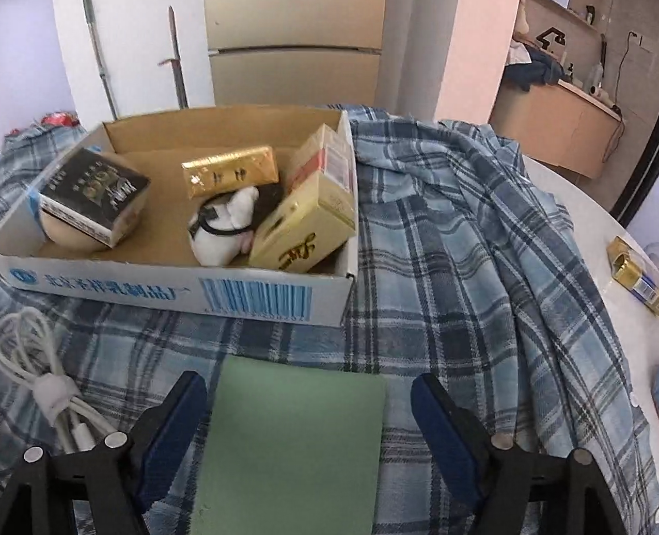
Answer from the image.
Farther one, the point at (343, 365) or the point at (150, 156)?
point at (150, 156)
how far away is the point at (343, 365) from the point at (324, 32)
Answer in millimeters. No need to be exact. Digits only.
959
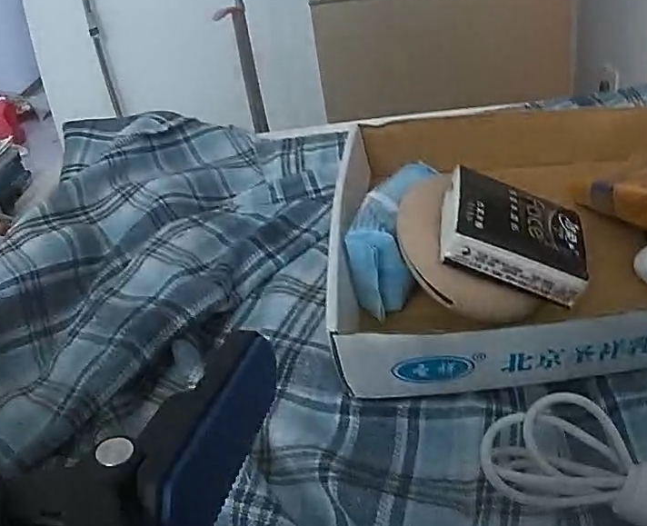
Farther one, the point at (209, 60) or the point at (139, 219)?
point at (209, 60)
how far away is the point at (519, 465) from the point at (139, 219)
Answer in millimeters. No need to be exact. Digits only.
252
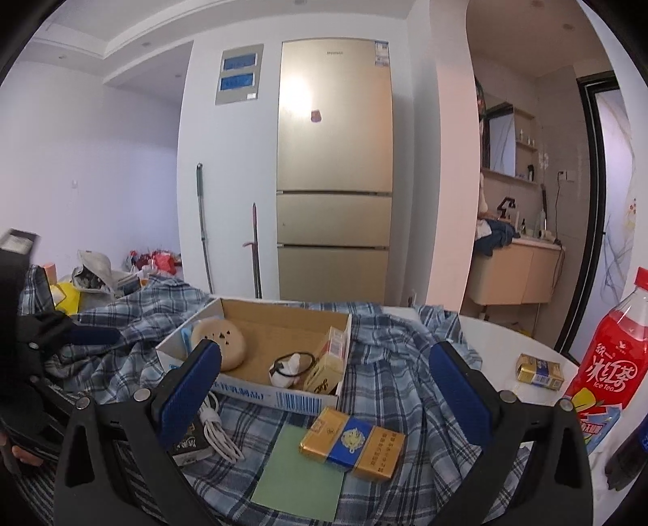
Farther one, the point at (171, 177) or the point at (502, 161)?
point at (171, 177)
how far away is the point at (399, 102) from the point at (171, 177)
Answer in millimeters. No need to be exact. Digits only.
3133
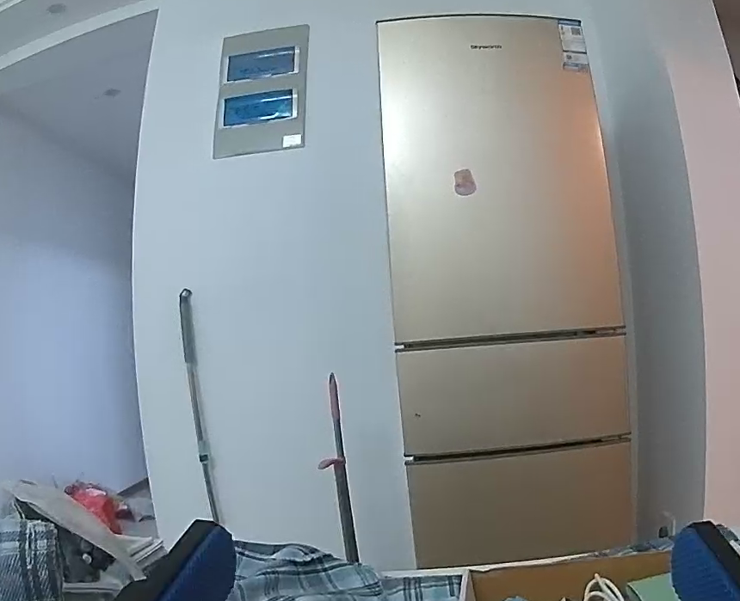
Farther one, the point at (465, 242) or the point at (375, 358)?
point at (375, 358)
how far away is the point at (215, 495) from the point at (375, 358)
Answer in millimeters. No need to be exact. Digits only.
727
